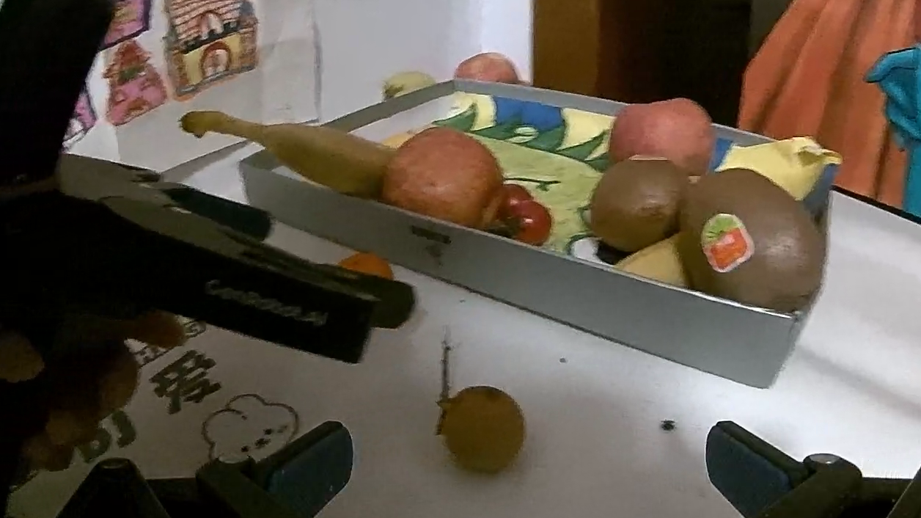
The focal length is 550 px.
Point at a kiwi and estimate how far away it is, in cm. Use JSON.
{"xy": [749, 243], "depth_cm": 18.6}
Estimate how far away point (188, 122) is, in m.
0.229
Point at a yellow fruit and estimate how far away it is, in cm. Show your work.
Pixel: (479, 422)
Edges: (460, 391), (507, 465)
Apparent span = sqrt((507 - 460)**2 + (465 - 391)**2) = 88 px
Physical span ~ 2.9 cm
Depth = focal length * physical span / apparent span = 550 * 2.9 / 88 = 18.1 cm
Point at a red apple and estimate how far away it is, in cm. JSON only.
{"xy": [675, 131], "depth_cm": 32.2}
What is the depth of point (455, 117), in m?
0.501
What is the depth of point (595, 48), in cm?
51.3
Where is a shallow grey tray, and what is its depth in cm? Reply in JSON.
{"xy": [740, 343], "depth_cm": 20.0}
